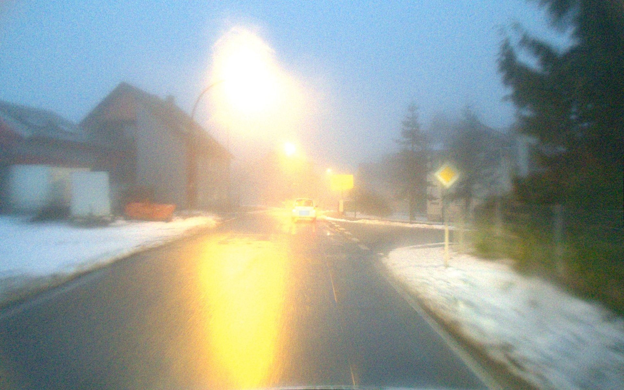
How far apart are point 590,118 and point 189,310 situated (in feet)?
41.5

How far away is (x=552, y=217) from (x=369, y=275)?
12.4ft

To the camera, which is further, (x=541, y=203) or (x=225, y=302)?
(x=541, y=203)

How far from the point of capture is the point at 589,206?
7.48 metres

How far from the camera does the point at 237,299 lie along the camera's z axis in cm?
765

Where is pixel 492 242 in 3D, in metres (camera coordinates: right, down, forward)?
(3.60, 0.99, 10.76)

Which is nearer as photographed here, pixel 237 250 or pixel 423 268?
pixel 423 268

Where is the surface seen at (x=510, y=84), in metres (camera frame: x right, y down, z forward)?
(6.01, -3.20, 16.34)

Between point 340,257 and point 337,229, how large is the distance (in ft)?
11.2

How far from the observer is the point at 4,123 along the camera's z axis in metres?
30.5

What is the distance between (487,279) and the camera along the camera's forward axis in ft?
30.3

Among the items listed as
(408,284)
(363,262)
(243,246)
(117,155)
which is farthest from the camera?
(117,155)

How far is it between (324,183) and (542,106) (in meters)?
55.7

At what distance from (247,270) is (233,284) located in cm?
174

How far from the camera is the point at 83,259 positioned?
1268 centimetres

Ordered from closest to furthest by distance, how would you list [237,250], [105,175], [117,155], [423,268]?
1. [423,268]
2. [237,250]
3. [105,175]
4. [117,155]

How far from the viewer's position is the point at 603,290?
6.68 meters

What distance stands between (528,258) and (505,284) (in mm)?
872

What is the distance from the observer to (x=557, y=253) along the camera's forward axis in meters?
8.13

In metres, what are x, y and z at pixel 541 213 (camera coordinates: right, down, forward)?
(3.66, 0.34, 8.55)

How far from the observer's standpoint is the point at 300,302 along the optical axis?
7.59 metres

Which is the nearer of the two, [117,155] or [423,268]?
[423,268]

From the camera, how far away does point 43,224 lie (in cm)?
2519
